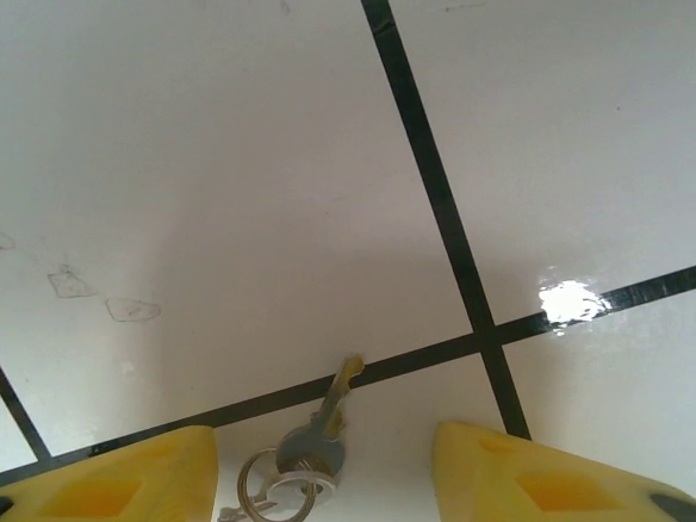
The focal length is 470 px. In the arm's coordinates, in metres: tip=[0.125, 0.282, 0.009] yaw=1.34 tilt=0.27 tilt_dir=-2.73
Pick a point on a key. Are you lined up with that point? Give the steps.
Key: at (324, 430)
Where the gripper would land: (325, 446)
Gap right in the picture ≈ 0.000 m
Gap up in the picture ≈ 0.003 m
Picture right, in the arm's axes = (cos(yaw), sin(yaw)) = (cos(1.34), sin(1.34)) = (0.229, 0.973)
Picture up, in the arm's axes = (-sin(yaw), cos(yaw)) = (-0.973, 0.229)
Move = gap right × picture right + gap up × picture up = 0.000 × (0.229, 0.973) + 0.003 × (-0.973, 0.229) = (-0.003, 0.001) m
Goal = tip + move = (0.125, 0.282) + (-0.003, 0.001) = (0.122, 0.283) m
Distance to move = √((-0.003)² + 0.001²) = 0.003 m
Lined up (within 0.02 m)? 0.003 < 0.02, so yes
